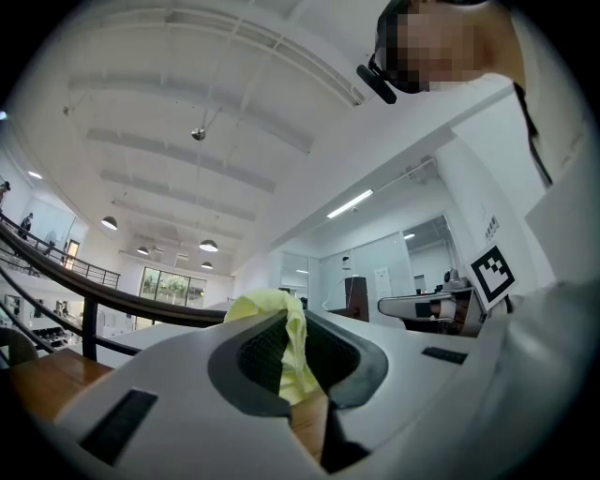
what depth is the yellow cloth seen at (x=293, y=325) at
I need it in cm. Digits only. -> 8.8
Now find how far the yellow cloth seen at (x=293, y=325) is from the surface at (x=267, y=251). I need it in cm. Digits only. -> 339.6
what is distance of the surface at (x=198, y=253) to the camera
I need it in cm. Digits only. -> 550.2
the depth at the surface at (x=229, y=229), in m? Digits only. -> 5.000
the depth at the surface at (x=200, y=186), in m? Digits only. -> 3.226
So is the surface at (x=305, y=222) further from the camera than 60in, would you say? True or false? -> true
